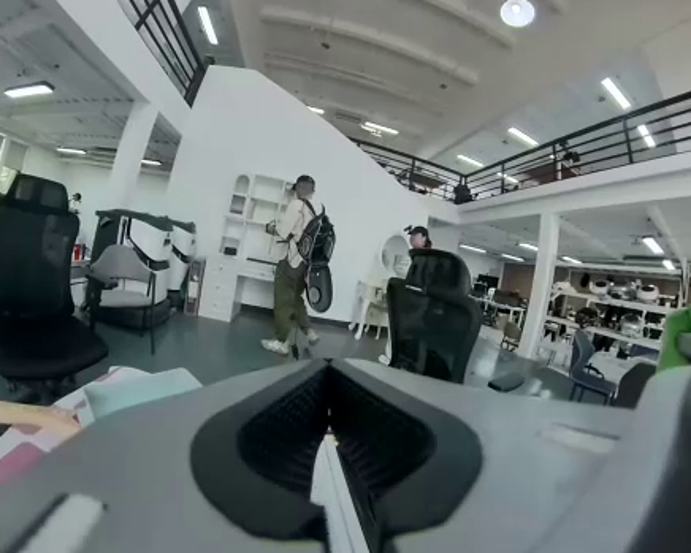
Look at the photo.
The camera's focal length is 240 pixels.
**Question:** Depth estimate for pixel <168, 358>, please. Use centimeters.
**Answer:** It's roughly 155.1 centimeters from the lens.

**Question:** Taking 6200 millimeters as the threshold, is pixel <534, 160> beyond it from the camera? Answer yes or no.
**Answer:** No

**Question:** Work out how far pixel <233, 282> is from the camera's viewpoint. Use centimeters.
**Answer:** Close to 263.0 centimeters.

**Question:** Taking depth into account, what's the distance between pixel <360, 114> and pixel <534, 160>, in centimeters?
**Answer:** Looks like 514.0 centimeters.

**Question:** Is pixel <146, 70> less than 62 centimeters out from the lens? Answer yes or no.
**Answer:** No

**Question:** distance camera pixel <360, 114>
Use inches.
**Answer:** Looks like 252.0 inches.

